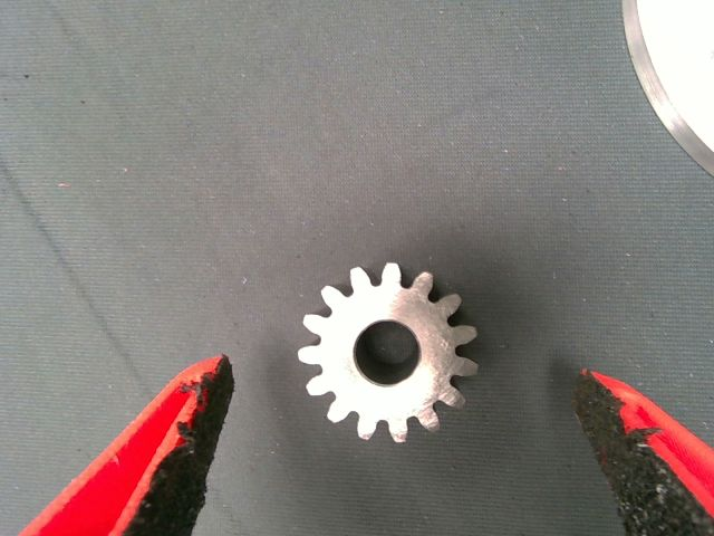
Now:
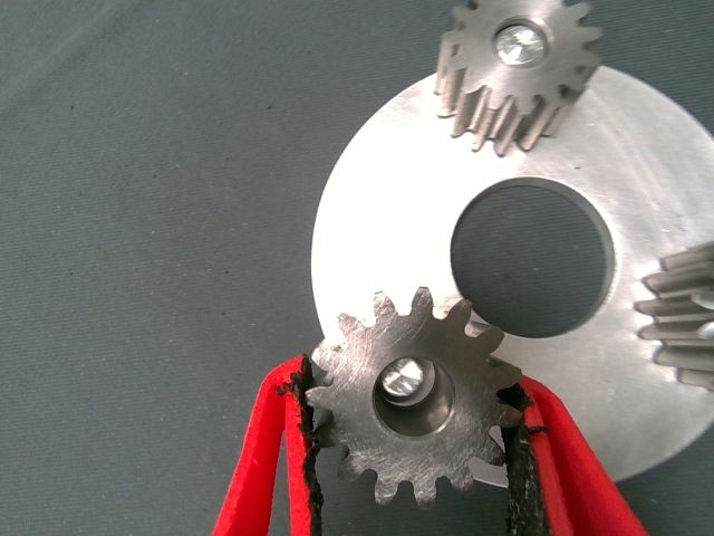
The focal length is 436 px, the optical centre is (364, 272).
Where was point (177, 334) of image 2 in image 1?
[446, 35]
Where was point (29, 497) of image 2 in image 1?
[266, 196]
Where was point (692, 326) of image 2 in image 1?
out of view
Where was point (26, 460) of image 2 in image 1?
[262, 158]
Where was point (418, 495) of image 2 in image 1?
on the gripper
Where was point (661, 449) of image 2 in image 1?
out of view
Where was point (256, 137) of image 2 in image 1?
out of view
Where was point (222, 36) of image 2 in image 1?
out of view
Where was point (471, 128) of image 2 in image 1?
out of view
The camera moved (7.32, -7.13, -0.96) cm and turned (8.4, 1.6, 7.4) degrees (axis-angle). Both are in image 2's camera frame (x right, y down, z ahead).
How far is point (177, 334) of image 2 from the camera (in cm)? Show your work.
Same point in image 1: (446, 35)
Lens distortion: small
Corrected for the turn = (446, 35) rotated by (-8.4, -1.6, -7.4) degrees = (403, 106)
Disparity in y = 106 - 334 = -228 px
Pixels from centre = 106 - 272 = -166 px
Depth = (focal length × move down - pixels from centre × move ahead) / disparity = (436 × (-7.13) - (-166) × (-0.96)) / (-228) = (-3108.68 - 159.36) / (-228) = -3268.04 / (-228) = 14.3 cm
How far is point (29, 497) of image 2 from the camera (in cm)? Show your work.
Same point in image 1: (266, 196)
Lens distortion: small
Corrected for the turn = (266, 196) rotated by (-8.4, -1.6, -7.4) degrees = (250, 274)
Disparity in y = 274 - 497 = -223 px
Pixels from centre = 274 - 272 = 2 px
Depth = (focal length × move down - pixels from centre × move ahead) / disparity = (436 × (-7.13) - 2 × (-0.96)) / (-223) = (-3108.68 - (-1.92)) / (-223) = -3106.76 / (-223) = 13.9 cm
